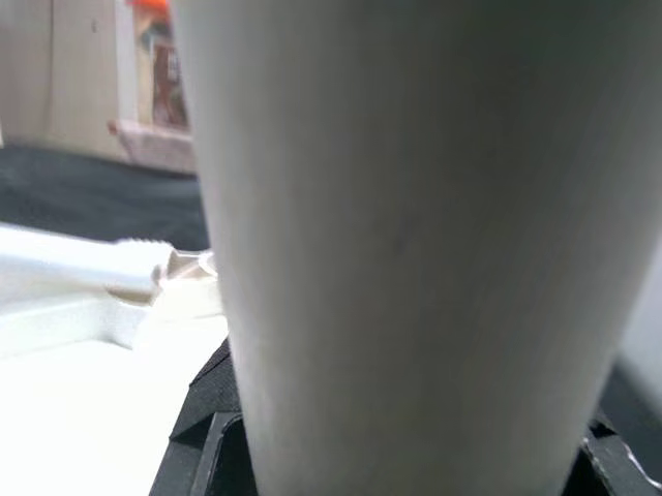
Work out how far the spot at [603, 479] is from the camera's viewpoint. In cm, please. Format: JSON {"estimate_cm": 6.1}
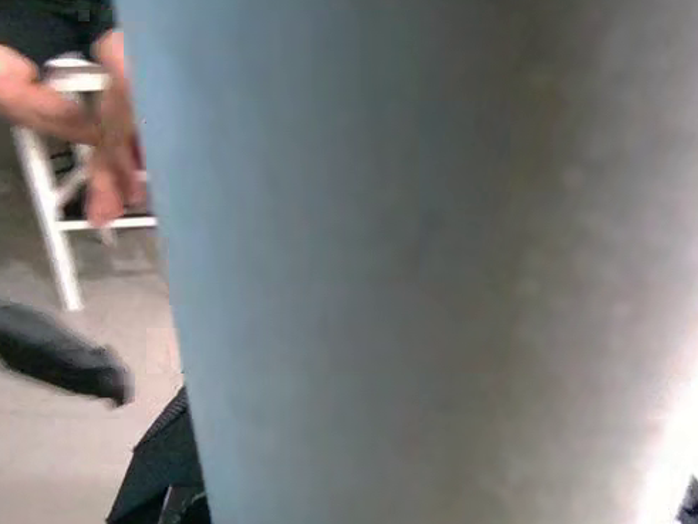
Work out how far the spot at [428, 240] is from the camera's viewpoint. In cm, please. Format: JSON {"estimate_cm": 4.5}
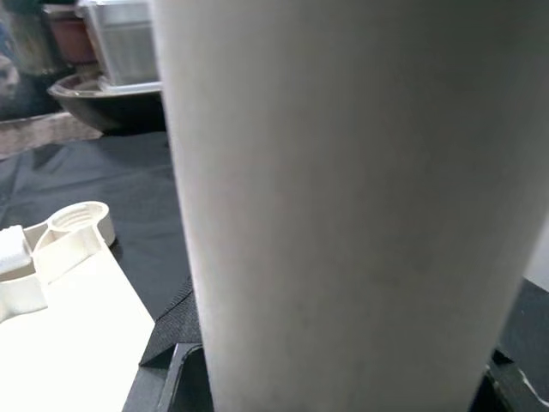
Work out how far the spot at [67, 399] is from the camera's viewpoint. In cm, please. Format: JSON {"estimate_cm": 17.2}
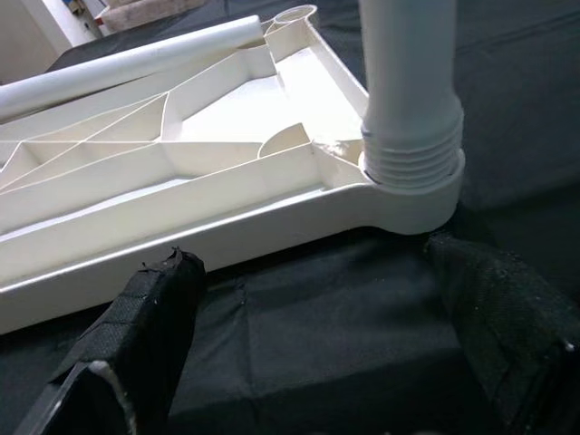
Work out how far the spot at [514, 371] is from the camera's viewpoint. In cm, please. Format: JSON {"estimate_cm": 6.8}
